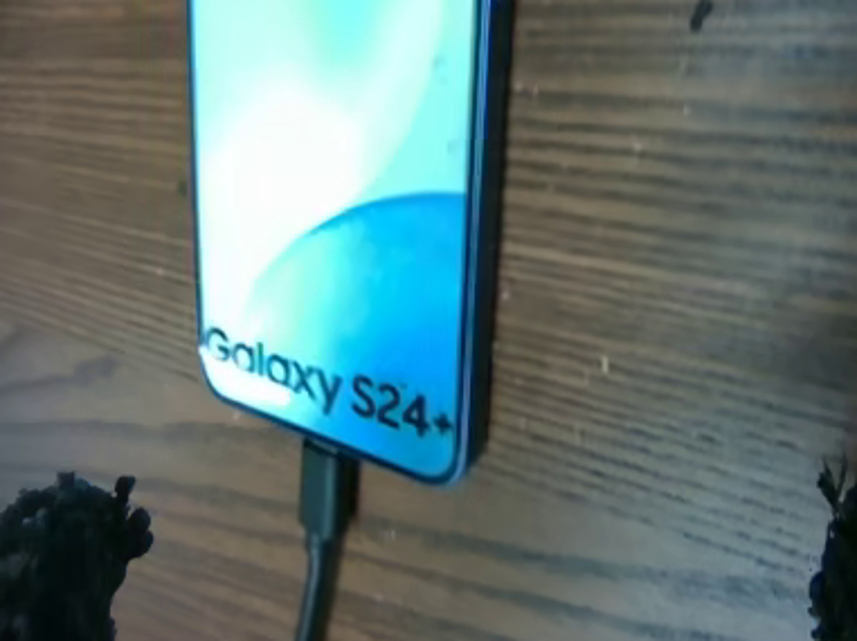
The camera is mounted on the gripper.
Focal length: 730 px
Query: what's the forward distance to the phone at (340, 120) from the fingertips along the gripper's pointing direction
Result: 6.5cm
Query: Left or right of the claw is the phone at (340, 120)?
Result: left
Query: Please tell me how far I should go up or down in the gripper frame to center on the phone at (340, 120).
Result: 3.6cm up
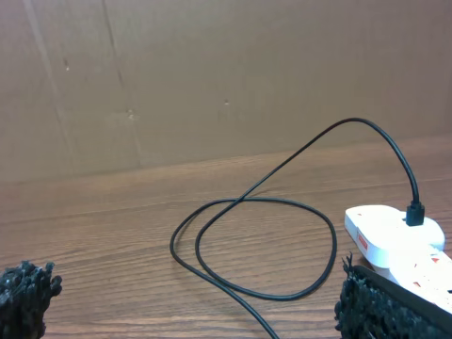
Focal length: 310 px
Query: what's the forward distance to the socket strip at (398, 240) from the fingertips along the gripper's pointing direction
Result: 15.6cm
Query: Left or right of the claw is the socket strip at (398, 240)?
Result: right
